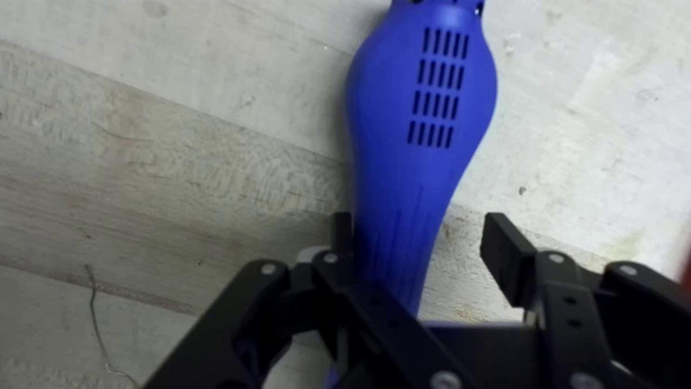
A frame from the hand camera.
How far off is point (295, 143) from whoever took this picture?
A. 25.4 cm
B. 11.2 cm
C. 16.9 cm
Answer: C. 16.9 cm
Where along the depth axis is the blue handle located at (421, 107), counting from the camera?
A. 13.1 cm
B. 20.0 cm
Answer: A. 13.1 cm
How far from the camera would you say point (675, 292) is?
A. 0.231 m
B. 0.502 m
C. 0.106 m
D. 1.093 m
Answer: C. 0.106 m
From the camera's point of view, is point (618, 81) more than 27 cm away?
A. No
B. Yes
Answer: A. No
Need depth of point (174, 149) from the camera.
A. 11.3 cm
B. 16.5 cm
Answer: B. 16.5 cm
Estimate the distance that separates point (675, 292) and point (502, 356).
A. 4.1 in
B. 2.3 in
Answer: B. 2.3 in
